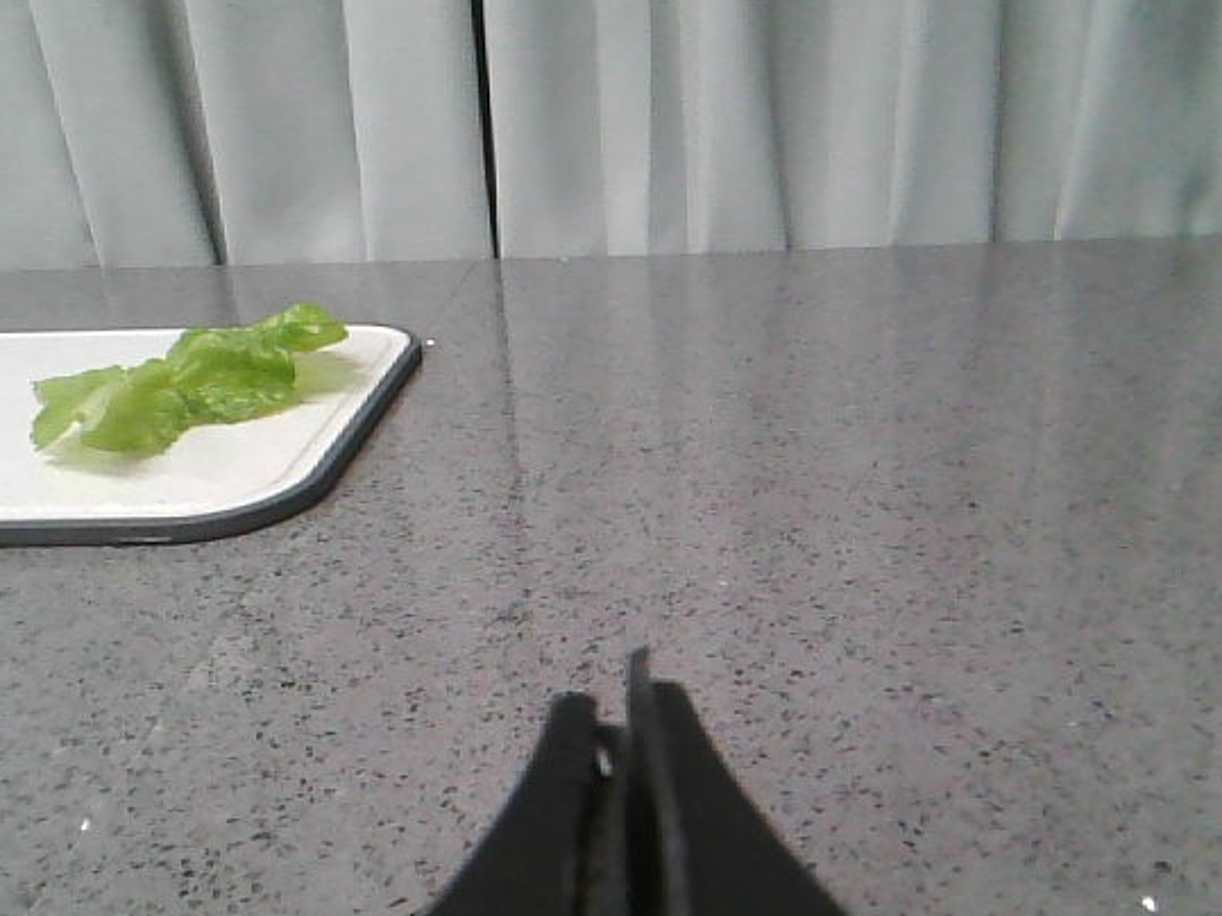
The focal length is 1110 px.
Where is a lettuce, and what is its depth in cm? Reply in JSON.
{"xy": [232, 372], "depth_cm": 48.2}
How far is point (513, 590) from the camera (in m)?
0.34
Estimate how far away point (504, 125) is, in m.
0.74
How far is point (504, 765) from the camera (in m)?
0.27
